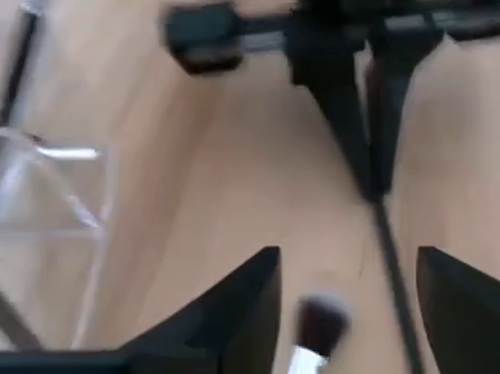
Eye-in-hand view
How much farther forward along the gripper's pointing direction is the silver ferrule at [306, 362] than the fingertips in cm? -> 3.8 cm
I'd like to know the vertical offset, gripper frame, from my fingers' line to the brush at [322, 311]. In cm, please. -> down by 5.0 cm
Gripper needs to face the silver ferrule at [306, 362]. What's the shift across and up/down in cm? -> left by 1.2 cm, down by 6.2 cm
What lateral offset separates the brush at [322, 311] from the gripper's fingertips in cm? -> left by 0.6 cm
